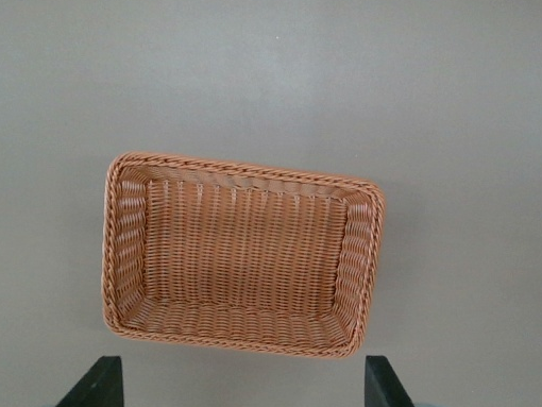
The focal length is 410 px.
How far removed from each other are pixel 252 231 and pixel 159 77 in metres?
0.236

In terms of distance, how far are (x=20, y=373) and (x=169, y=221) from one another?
32.9cm

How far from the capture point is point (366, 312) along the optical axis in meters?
0.539

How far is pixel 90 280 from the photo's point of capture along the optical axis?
0.578 m

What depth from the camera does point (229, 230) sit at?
0.566 metres

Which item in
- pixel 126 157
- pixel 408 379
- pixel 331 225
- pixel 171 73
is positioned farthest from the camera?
pixel 408 379

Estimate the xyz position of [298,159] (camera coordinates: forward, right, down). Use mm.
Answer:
(556, 36, -58)

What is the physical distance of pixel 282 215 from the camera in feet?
1.855

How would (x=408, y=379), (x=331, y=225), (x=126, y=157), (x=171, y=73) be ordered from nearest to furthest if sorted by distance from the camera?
(x=126, y=157) → (x=171, y=73) → (x=331, y=225) → (x=408, y=379)

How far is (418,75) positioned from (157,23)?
34.1 centimetres

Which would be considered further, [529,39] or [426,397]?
[426,397]

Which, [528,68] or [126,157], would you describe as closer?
[126,157]

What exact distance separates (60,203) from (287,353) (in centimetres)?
36.8

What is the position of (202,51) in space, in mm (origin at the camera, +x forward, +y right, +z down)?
(527, -88, -194)

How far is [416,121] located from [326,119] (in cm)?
12.0

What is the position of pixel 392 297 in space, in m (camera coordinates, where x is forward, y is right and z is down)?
(0.597, 0.177, 0.136)

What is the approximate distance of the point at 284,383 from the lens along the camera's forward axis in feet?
1.987

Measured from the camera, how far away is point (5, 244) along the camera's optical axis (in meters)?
0.568

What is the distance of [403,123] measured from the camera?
55.0 centimetres

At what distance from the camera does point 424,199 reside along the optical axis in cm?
57.1

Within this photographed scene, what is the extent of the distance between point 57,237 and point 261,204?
287 mm

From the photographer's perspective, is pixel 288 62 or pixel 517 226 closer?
pixel 288 62

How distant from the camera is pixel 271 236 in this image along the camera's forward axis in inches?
22.46
